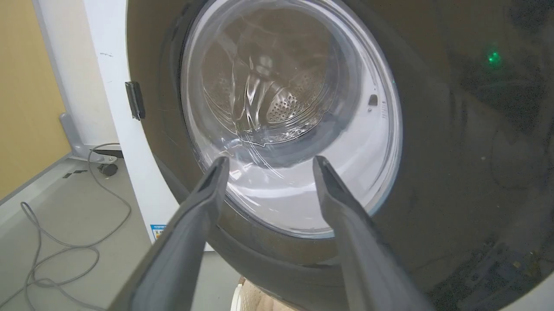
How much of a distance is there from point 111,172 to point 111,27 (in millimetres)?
800

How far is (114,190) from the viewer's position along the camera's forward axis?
32.79 inches

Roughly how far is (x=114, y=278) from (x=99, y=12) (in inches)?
24.48

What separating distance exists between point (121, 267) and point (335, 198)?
28.91 inches

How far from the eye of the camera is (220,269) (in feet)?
1.91

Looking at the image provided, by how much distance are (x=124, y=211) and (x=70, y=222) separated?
0.545 feet

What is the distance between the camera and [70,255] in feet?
1.93

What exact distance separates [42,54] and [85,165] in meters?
0.48

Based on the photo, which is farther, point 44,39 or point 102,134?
point 102,134

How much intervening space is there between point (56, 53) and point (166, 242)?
3.728 ft

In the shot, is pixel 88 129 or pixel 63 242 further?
pixel 88 129

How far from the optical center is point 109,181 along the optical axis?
87.8cm

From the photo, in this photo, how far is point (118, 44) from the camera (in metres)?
0.33

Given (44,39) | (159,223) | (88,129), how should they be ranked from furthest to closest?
(88,129)
(44,39)
(159,223)

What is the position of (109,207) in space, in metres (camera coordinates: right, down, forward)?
(-0.600, 0.209, 0.757)

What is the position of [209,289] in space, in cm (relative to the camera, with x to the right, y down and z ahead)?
(-16.6, 35.9, 53.5)

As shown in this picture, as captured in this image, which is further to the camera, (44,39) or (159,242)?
(44,39)

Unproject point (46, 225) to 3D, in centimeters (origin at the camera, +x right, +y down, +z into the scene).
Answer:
(-75.6, 25.3, 66.5)

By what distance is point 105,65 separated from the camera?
0.34 m

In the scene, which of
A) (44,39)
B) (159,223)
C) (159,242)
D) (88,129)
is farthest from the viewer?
(88,129)

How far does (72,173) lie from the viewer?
2.976ft

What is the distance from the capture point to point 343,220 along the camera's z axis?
0.07 m

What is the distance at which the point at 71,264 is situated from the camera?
56.4cm
